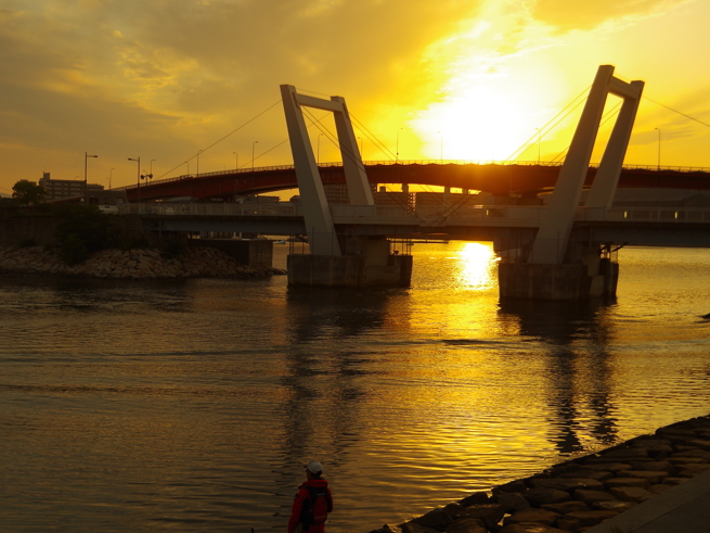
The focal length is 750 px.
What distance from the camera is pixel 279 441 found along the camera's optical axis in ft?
54.5

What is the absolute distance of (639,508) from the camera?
10593 millimetres

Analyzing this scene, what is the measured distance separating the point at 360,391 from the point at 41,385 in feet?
31.3

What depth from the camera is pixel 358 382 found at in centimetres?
2437

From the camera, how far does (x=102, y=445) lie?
15.8 metres

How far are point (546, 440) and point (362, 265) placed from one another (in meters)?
49.3

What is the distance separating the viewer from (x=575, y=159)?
52431mm

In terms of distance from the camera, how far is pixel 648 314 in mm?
48641

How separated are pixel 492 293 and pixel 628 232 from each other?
1477 centimetres

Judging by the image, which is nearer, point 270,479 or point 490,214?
point 270,479

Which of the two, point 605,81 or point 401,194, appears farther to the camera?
point 401,194

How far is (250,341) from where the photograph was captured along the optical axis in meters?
32.9

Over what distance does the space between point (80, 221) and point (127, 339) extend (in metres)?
49.8

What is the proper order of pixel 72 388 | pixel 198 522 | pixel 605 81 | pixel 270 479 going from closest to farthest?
pixel 198 522 → pixel 270 479 → pixel 72 388 → pixel 605 81

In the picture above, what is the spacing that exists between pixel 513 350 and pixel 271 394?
1389 cm

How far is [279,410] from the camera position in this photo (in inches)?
775

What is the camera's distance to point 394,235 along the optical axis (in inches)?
2597

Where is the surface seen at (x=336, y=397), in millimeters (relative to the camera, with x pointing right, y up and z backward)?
(-549, -3749, -21702)

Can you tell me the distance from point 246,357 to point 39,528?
17.2 metres

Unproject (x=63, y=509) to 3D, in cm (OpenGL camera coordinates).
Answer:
(-478, -398, -1216)

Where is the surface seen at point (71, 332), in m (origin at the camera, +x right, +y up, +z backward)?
(-13.01, -3.04, -33.66)

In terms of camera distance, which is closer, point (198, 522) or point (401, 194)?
point (198, 522)

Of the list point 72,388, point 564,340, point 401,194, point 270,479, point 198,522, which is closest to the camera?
point 198,522
